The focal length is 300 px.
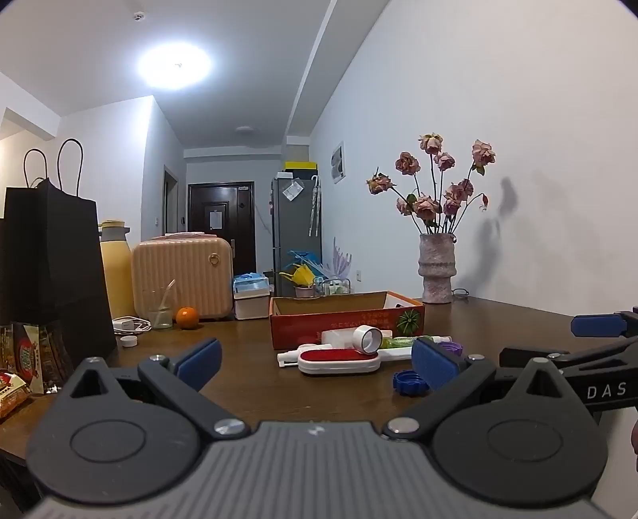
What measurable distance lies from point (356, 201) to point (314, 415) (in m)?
2.175

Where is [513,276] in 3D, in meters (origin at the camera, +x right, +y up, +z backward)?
(0.662, -0.032, -0.860)

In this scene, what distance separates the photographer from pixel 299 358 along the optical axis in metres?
0.462

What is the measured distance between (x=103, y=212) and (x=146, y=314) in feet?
8.541

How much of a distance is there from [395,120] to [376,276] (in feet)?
3.455

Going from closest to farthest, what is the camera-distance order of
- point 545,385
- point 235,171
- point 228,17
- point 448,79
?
point 545,385, point 448,79, point 228,17, point 235,171

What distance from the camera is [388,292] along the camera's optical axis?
2.744 ft

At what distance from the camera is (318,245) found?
357.2 cm

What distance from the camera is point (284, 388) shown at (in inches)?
16.16

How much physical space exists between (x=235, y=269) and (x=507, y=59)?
192.44 inches

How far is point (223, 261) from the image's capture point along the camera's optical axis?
816mm

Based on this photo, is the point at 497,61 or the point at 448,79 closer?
the point at 497,61

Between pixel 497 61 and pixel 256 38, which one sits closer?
pixel 497 61

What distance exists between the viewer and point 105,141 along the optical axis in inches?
96.75

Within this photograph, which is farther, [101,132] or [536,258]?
[101,132]

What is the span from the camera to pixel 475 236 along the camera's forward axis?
3.432ft

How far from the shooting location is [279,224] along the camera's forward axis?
345.3 cm

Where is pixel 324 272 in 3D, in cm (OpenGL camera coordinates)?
(5.6, -6.1, -299.4)

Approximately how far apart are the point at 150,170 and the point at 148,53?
137.6 centimetres

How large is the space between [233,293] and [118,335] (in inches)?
13.88

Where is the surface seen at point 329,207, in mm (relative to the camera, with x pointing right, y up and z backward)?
(116, 643, -3176)

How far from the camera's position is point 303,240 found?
3.533 m

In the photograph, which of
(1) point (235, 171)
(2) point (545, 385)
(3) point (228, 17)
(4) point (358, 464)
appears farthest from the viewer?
(1) point (235, 171)
